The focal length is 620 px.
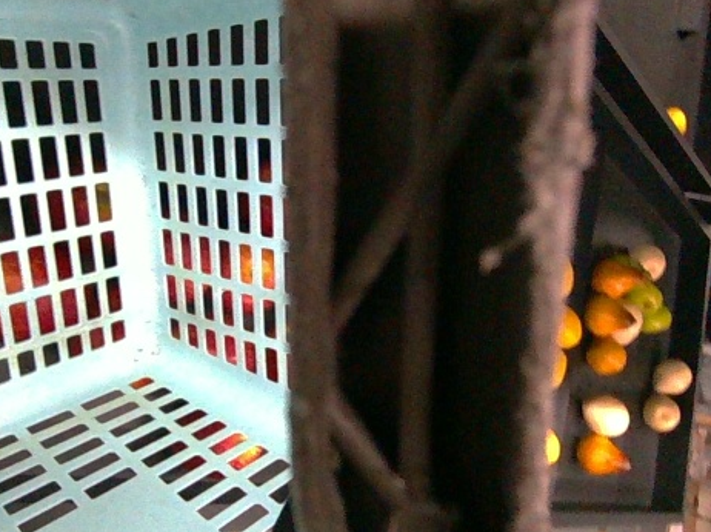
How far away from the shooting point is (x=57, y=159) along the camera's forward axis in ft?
0.990

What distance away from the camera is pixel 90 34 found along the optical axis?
11.74 inches

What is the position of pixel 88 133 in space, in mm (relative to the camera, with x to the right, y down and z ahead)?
(-139, -69, 312)

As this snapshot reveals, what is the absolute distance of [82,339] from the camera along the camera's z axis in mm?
333

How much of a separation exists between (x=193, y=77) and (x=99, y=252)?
0.353 feet

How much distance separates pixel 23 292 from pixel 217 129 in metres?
0.130

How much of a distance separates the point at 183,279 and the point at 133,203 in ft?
0.167

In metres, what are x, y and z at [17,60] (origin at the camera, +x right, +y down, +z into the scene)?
(-0.159, -0.097, 0.281)

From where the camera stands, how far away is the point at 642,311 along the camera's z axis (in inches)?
42.74

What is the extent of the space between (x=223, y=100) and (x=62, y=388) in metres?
0.179

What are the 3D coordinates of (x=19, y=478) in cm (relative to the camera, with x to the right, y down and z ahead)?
(-15.7, 10.0, 27.6)

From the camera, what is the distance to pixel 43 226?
30.1cm

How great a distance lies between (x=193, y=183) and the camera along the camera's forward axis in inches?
12.64

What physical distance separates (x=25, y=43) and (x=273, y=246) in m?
0.151

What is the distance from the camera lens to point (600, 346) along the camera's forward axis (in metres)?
1.056

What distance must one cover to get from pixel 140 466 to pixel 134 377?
0.075 m

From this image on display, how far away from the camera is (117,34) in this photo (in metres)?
0.304

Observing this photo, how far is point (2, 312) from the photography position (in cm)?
29.8
